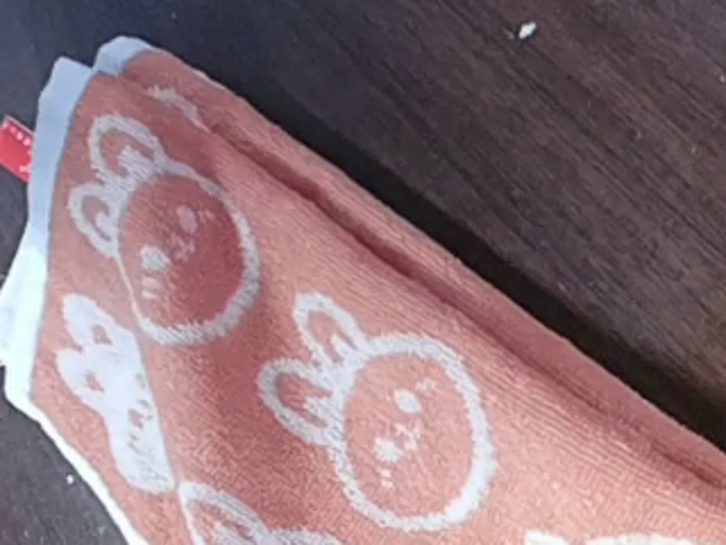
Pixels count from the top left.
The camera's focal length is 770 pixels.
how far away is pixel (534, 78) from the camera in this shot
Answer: The camera is 0.190 meters from pixel (534, 78).
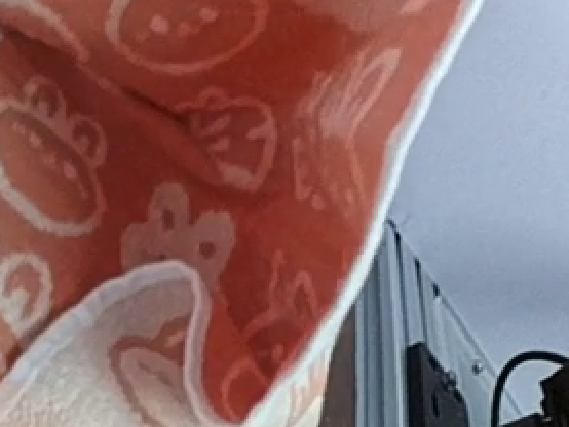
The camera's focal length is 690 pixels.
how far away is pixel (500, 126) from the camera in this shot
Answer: The camera is 0.447 meters from pixel (500, 126).
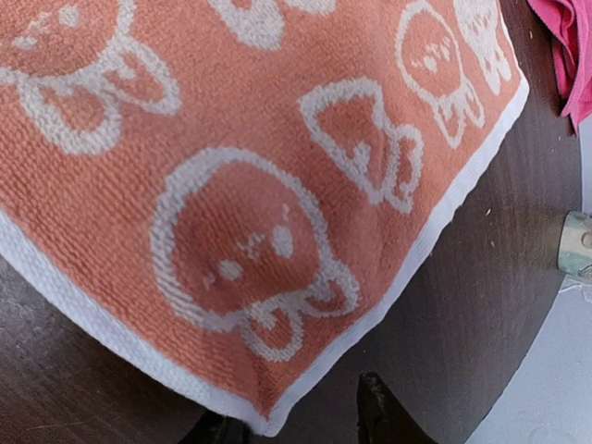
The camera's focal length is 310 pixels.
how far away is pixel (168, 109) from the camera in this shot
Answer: The camera is 0.065 meters from pixel (168, 109).
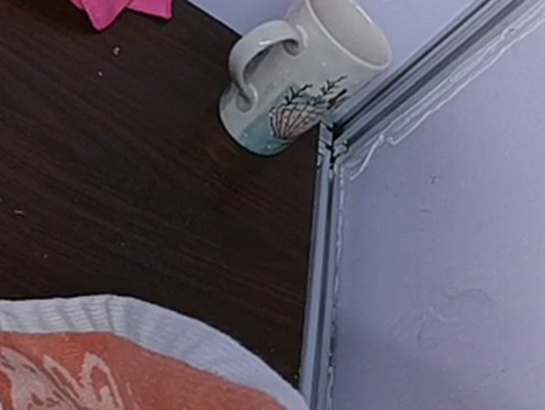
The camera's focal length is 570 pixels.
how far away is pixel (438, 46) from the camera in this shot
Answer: The camera is 0.545 meters from pixel (438, 46).
